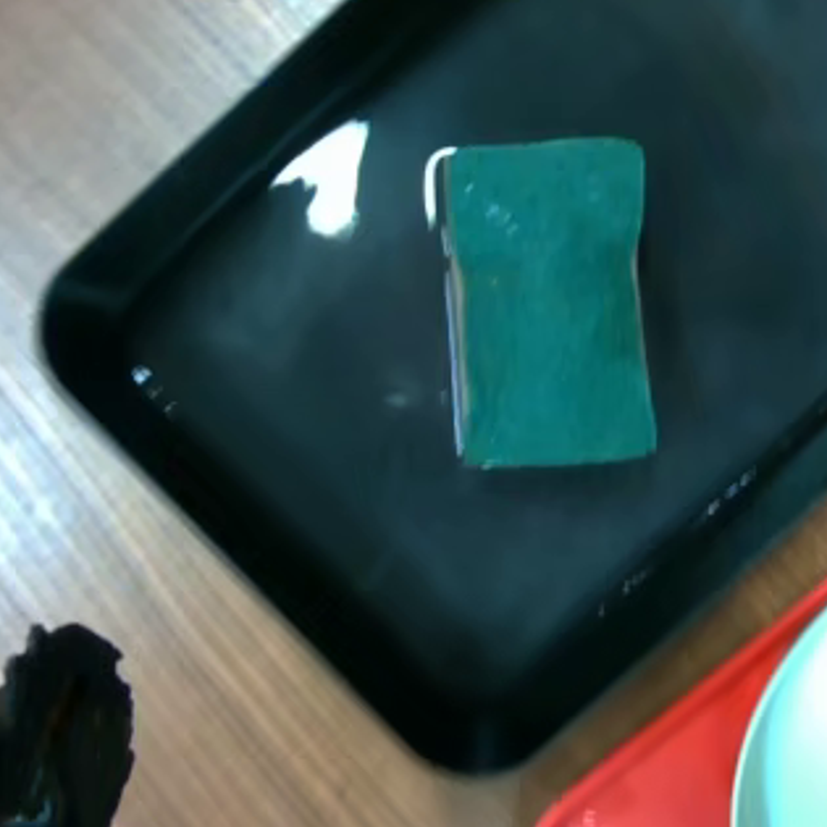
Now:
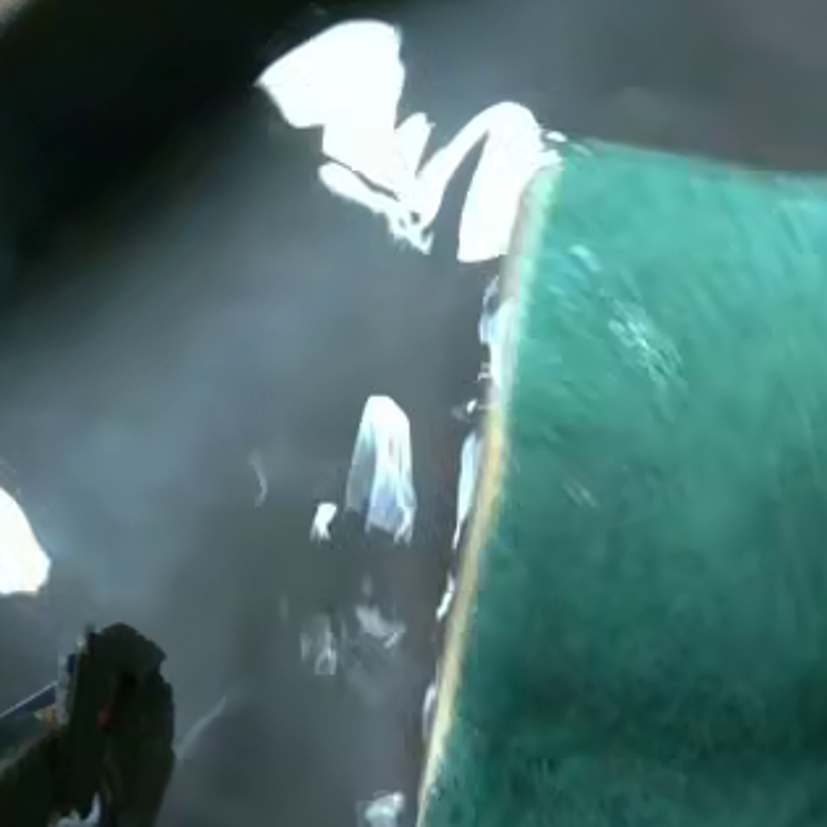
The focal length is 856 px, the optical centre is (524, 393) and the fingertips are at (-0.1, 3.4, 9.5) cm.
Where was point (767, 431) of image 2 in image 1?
[551, 222]
